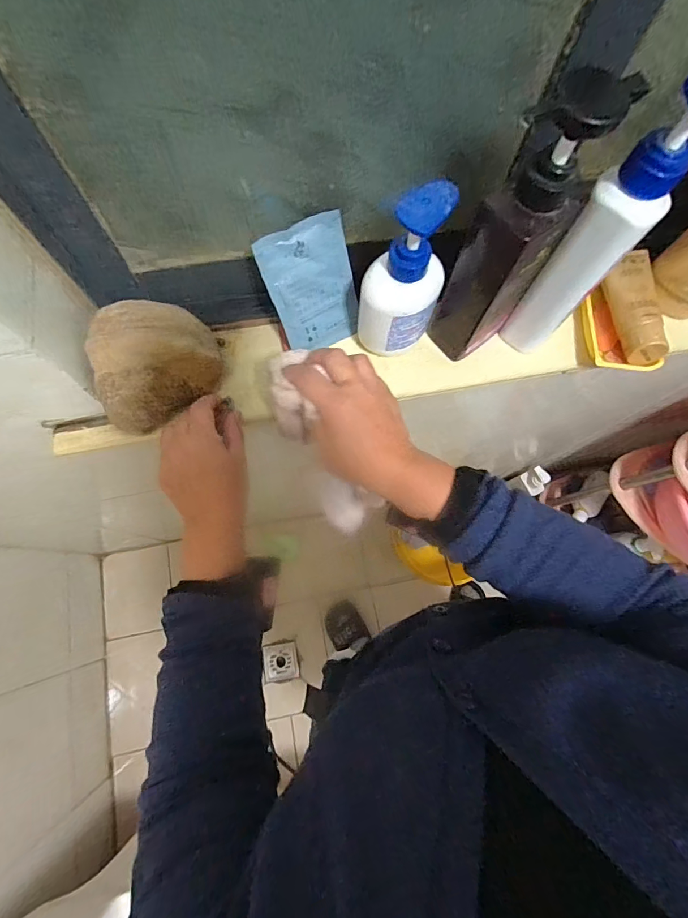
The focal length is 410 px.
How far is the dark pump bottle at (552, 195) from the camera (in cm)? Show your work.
Endpoints: (608, 70), (446, 356)
Actual size ≈ 27.2 cm
Size in pixels = √((608 − 446)² + (356 − 70)²) = 329 px
Distance = focal length × actual size / size in pixels = 410 × 27.2 / 329 = 33.9 cm
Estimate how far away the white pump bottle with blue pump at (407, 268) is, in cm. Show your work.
Endpoints: (442, 179), (376, 355)
Actual size ≈ 16.5 cm
Size in pixels = √((442 − 376)² + (355 − 179)²) = 188 px
Distance = focal length × actual size / size in pixels = 410 × 16.5 / 188 = 36.0 cm
